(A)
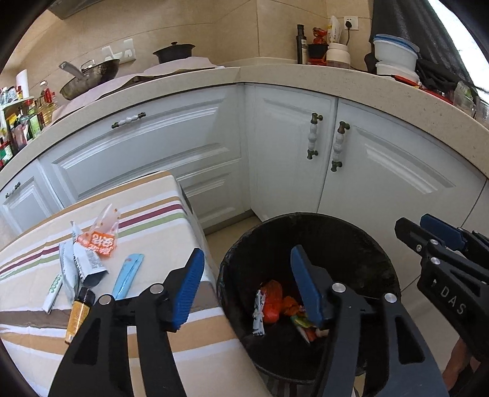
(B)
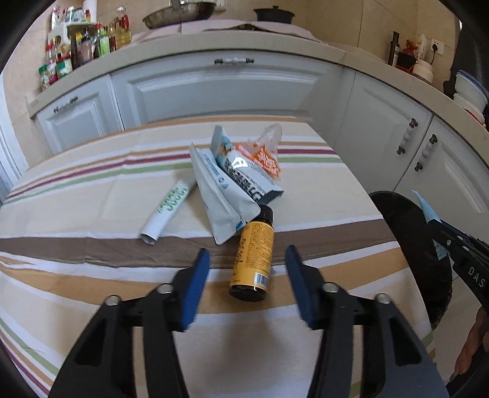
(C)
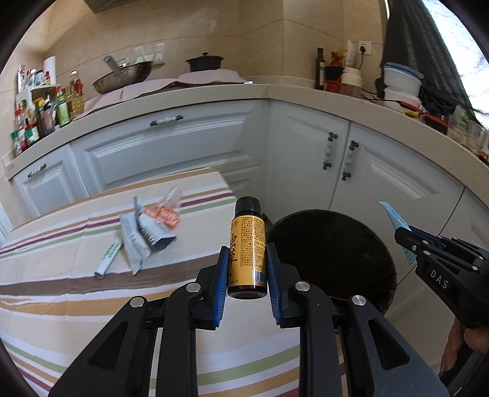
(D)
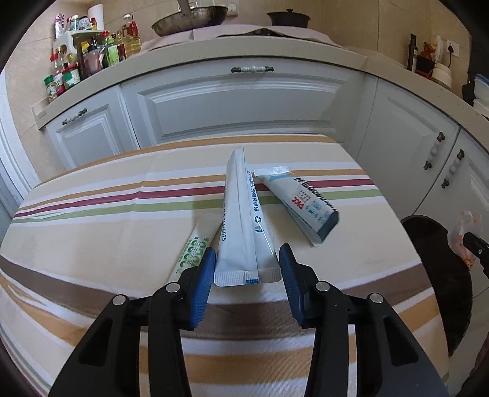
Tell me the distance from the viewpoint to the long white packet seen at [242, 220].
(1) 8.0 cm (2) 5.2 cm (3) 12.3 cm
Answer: 3
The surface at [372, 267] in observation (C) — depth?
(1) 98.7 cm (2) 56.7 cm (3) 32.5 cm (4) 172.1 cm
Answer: 3
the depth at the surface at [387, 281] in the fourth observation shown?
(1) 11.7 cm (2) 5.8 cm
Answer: 1
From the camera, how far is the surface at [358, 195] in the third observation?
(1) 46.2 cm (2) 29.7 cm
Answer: 1
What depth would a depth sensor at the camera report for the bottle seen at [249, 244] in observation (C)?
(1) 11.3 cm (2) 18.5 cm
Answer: 1
